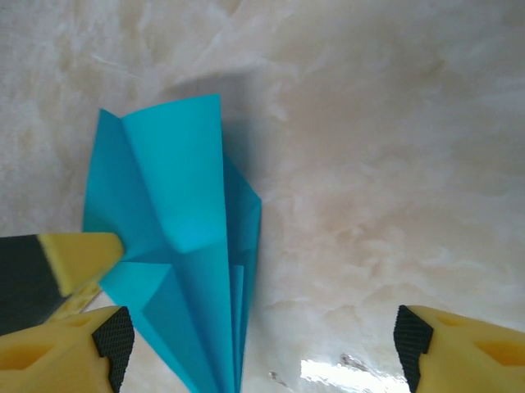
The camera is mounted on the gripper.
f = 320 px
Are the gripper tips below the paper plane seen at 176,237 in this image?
yes
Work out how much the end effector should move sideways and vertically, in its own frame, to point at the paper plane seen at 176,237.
left by 5.2 cm / down by 3.2 cm
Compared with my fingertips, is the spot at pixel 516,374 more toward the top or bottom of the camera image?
bottom
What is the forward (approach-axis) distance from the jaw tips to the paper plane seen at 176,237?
9.6 cm
